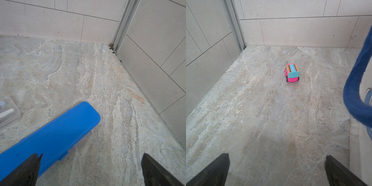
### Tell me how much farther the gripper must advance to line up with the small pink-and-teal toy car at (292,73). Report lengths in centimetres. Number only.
16

